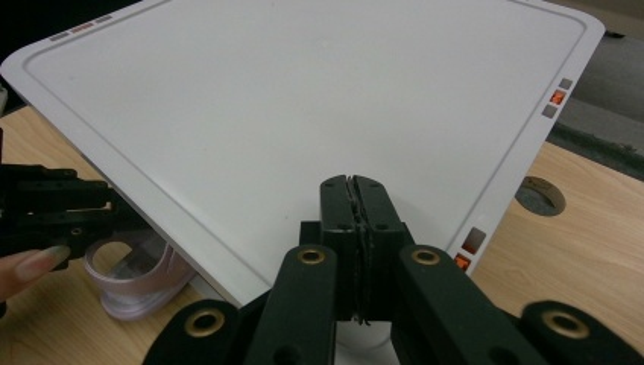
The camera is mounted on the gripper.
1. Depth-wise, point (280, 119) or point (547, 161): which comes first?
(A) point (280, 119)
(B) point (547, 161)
(A)
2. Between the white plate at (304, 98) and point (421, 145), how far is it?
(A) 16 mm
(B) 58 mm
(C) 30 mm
(B)
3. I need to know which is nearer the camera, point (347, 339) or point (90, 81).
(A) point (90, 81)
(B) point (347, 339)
(B)
